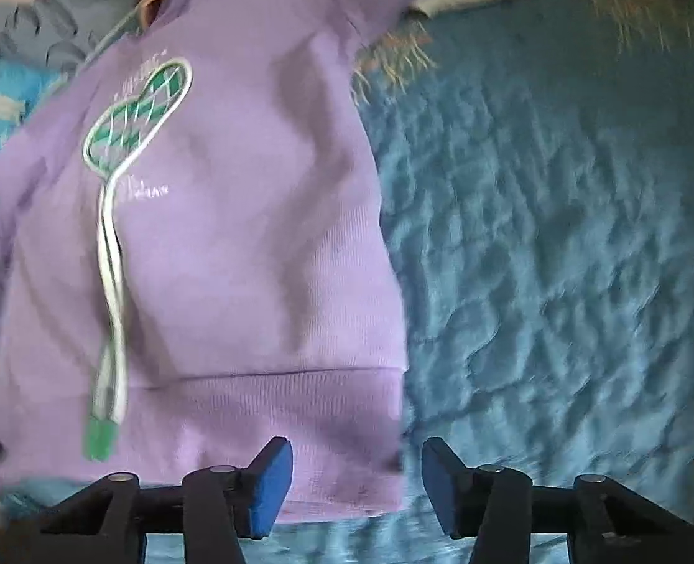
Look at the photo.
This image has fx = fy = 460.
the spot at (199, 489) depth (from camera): 8.0 centimetres
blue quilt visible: yes
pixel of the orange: not in frame
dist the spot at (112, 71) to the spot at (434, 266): 46.4 centimetres
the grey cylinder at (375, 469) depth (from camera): no grey cylinder visible
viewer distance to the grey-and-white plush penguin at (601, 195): not visible
